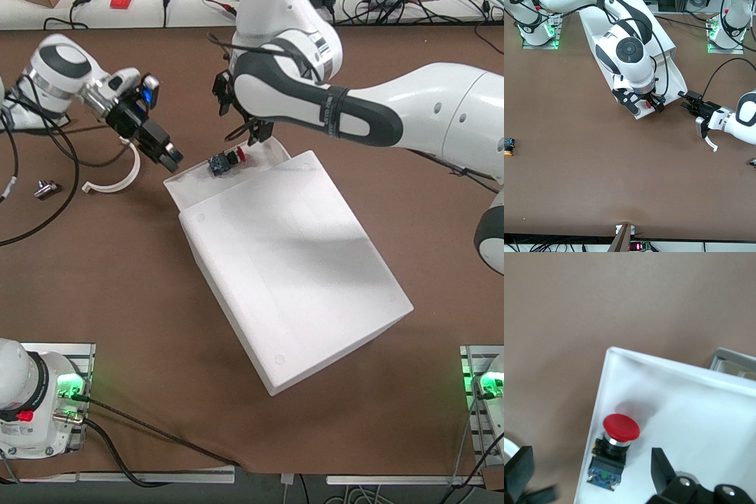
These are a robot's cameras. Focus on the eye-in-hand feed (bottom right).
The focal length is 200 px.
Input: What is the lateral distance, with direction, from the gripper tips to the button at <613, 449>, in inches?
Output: right: 0.7 in
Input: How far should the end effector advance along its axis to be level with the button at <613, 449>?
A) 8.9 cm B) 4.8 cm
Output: B) 4.8 cm
